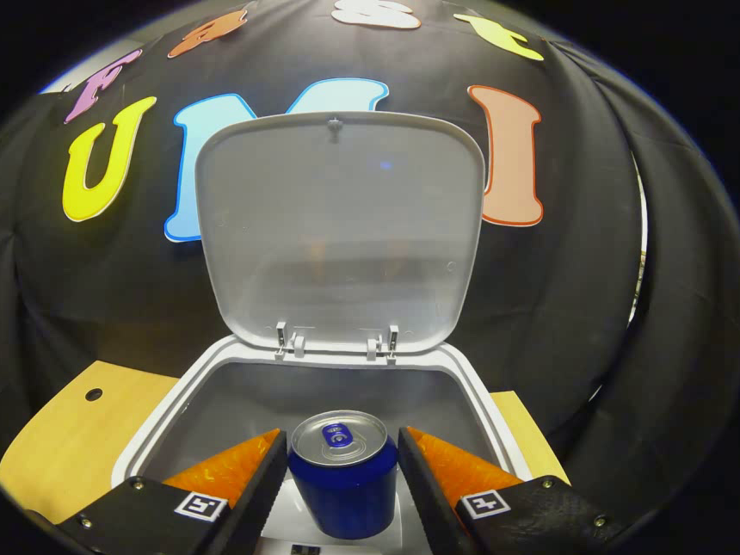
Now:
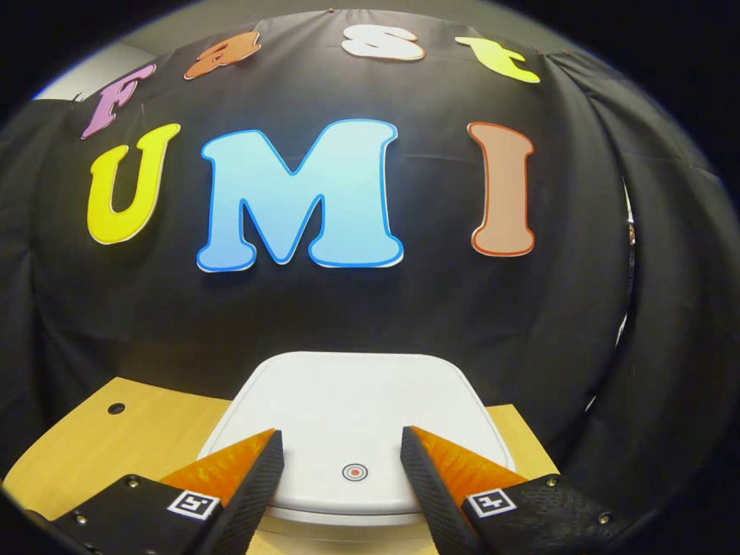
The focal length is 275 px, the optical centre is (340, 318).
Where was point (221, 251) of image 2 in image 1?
[190, 219]
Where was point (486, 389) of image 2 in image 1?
[488, 373]
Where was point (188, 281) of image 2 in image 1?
[158, 254]
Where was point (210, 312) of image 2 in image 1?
[182, 288]
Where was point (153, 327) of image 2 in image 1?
[127, 307]
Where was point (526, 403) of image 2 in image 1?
[528, 391]
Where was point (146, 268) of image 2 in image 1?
[118, 244]
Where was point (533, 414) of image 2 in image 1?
[536, 402]
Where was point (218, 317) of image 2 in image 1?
[192, 292]
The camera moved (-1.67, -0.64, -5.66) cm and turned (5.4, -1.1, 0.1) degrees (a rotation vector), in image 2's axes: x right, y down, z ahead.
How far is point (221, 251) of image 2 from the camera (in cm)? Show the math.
Same point in image 1: (190, 219)
Lens distortion: too large to triangulate
Depth ≈ 43.6 cm
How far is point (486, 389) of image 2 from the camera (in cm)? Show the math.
Same point in image 1: (488, 373)
Lens distortion: too large to triangulate
Depth ≈ 54.6 cm
